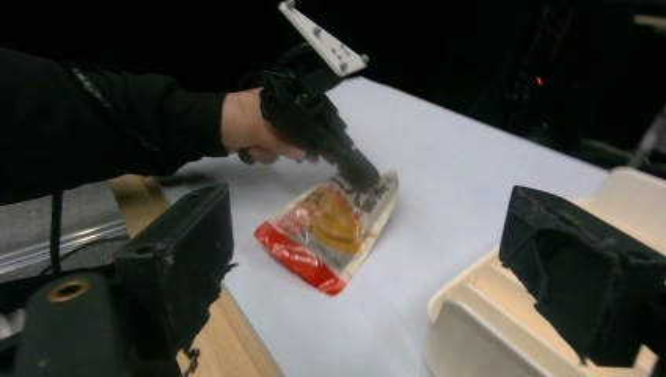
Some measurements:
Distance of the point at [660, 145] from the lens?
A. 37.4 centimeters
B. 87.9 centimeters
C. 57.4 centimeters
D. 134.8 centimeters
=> D. 134.8 centimeters
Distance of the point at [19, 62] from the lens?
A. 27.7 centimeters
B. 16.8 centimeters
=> A. 27.7 centimeters
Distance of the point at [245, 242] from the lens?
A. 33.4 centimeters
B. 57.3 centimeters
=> A. 33.4 centimeters
